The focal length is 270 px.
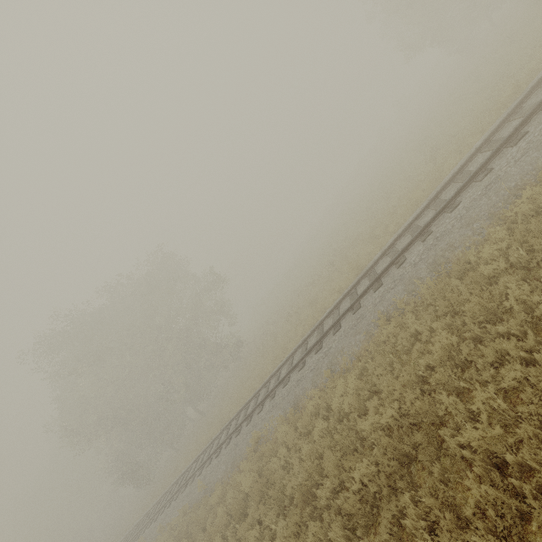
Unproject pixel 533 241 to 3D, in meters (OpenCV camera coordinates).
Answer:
(5.32, -0.59, 5.48)

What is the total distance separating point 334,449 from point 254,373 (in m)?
15.3

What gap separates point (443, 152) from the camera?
593 inches

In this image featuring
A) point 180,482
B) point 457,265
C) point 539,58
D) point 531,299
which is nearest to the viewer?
point 531,299

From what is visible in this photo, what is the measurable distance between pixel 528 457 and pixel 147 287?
29.7m

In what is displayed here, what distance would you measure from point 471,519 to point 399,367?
3429 mm

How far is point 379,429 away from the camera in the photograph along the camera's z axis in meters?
6.32

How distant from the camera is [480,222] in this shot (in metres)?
7.69

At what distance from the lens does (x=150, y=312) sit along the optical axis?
28.5 metres

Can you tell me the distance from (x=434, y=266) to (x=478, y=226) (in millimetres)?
1538

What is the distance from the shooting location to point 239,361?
108 ft

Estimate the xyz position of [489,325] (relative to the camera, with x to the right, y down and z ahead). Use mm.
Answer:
(4379, 1097, 5441)

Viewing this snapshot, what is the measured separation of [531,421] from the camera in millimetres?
3988

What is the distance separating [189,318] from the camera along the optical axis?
29578mm

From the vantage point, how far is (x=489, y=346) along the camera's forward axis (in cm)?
503

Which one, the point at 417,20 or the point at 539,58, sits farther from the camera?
the point at 417,20

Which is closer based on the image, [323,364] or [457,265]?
[457,265]

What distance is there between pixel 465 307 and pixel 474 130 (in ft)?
35.9

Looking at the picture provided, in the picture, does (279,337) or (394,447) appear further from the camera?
(279,337)

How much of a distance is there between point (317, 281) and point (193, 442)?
1880 cm

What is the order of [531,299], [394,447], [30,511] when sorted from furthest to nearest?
1. [30,511]
2. [394,447]
3. [531,299]

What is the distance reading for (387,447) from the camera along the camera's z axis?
5348 millimetres
